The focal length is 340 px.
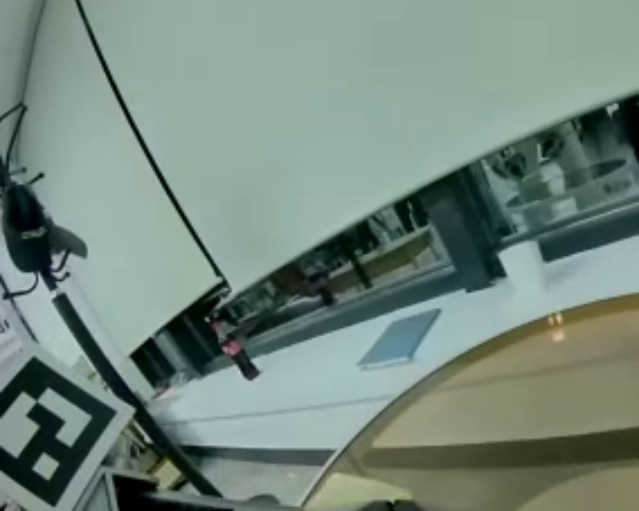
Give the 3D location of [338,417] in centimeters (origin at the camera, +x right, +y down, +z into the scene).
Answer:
(4.2, 45.7, 89.5)

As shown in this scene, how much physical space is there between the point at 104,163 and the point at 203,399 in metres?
1.165

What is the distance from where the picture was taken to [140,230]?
1.519 metres

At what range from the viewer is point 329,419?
3.018 feet

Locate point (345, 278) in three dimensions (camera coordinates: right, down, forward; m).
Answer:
(0.149, 0.129, 2.010)

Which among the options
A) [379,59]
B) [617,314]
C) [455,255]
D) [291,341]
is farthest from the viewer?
[291,341]

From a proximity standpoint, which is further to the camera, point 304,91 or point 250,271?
point 250,271

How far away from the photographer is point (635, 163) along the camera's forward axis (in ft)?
2.336

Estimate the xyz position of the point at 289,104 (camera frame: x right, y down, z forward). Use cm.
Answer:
(-8.2, -37.4, 86.1)

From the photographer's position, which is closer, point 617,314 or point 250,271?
point 617,314

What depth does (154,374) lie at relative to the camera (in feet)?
8.570

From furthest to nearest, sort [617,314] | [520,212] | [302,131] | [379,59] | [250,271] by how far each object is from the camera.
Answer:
[250,271]
[520,212]
[302,131]
[379,59]
[617,314]

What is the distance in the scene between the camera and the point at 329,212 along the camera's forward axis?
2.956ft

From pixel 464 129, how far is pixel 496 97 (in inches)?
3.38

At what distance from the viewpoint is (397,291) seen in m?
0.993

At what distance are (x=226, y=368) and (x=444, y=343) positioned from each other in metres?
1.406

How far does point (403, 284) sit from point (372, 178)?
365mm

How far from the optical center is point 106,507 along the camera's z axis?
0.118 m

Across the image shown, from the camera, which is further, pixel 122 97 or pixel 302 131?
pixel 122 97

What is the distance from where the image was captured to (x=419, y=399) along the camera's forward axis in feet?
1.320

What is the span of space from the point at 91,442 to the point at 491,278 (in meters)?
0.818

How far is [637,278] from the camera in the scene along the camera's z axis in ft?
1.407

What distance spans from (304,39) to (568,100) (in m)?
0.579
